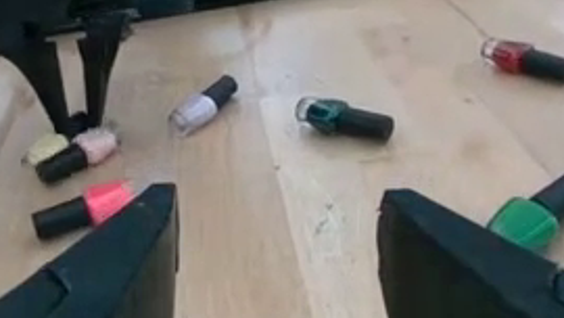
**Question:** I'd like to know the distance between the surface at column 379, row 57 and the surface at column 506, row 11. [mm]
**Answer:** 130 millimeters

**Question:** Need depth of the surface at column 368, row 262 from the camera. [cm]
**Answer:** 33.3 centimeters

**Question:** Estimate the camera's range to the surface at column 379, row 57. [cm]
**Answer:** 52.8 centimeters

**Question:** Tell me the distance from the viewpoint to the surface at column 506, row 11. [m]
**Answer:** 0.576 meters

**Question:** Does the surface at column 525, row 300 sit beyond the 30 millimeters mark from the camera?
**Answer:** yes

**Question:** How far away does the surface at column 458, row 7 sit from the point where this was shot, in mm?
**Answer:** 598 millimeters

